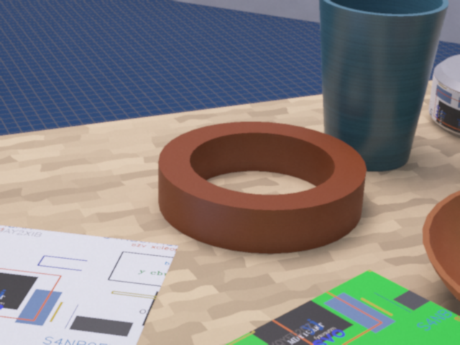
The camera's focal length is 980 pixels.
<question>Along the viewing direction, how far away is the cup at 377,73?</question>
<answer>~52.8 cm</answer>
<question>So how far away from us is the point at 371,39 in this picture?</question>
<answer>~51.9 cm</answer>
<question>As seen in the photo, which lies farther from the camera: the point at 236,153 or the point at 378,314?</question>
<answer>the point at 236,153</answer>
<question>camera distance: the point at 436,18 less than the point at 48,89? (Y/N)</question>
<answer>Y</answer>
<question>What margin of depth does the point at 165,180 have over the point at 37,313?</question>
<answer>~7.0 cm</answer>
